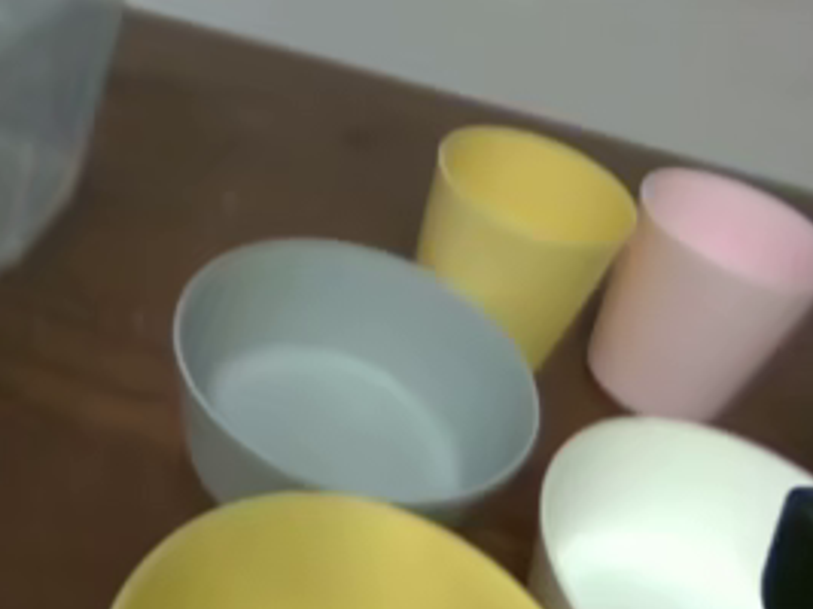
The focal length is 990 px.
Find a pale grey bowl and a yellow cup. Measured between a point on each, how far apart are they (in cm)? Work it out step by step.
Pale grey bowl: at (360, 382), depth ~ 36.8 cm
Yellow cup: at (549, 251), depth ~ 33.6 cm
Gap in the image plane ~ 7.9 cm
Depth gap = 36.8 - 33.6 = 3.2 cm
Distance = sqrt(gap in the image plane**2 + depth gap**2) = sqrt(7.9**2 + 3.2**2) = 8.5 cm
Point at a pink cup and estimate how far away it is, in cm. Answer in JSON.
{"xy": [726, 269], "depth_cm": 34.0}
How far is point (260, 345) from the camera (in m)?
0.362
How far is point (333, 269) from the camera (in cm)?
36.0
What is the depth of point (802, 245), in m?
0.376
